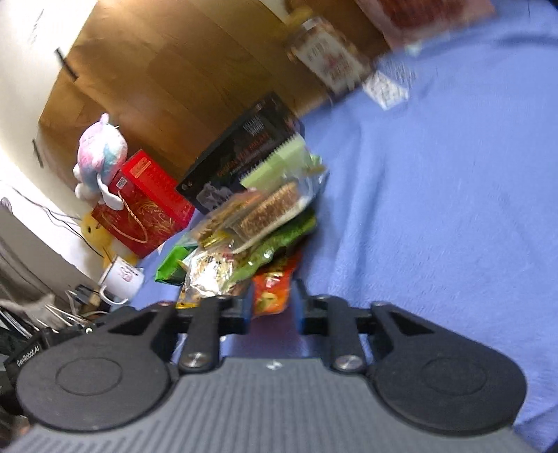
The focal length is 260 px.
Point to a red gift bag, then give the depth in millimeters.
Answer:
(143, 201), 506 millimeters

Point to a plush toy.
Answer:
(99, 153)

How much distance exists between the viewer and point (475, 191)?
0.110 m

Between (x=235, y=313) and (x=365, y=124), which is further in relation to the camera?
(x=365, y=124)

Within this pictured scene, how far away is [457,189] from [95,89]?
0.689 meters

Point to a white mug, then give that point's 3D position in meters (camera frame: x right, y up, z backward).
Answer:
(122,277), at (-0.323, -0.117, -0.490)

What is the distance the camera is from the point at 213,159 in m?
0.357

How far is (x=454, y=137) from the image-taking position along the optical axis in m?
0.140

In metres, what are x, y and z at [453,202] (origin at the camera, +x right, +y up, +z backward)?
(0.101, 0.011, -0.119)

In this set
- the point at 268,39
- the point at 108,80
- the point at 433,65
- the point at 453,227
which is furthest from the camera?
the point at 108,80

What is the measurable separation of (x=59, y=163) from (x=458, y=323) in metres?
0.914

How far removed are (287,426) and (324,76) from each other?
16.27 inches

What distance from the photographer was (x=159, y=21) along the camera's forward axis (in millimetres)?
356

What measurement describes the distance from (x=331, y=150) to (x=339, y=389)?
0.814ft

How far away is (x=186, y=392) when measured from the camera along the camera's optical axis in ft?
0.144

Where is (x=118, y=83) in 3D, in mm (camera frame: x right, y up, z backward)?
(-343, 313, -446)

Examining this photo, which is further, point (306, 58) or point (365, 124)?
point (306, 58)

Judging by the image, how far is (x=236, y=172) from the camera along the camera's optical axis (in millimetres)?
366

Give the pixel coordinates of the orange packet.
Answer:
(272, 289)

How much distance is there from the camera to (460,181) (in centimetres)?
12.2

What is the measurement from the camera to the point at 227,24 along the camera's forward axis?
1.217 ft
